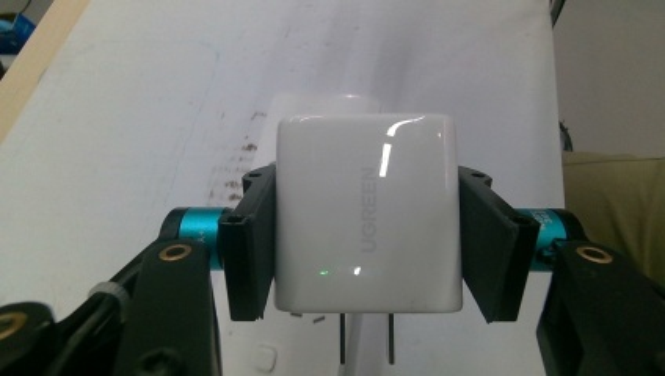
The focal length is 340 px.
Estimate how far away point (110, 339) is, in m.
0.063
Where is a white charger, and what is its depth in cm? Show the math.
Location: (367, 260)
Edges: (278, 213), (458, 213)
Span in pixels = 458 − 278 = 180 px
Real span ≈ 4.8 cm
Distance = focal length × real span ÷ span in pixels = 340 × 4.8 ÷ 180 = 9.1 cm
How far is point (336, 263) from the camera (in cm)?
8.9
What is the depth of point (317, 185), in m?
0.090
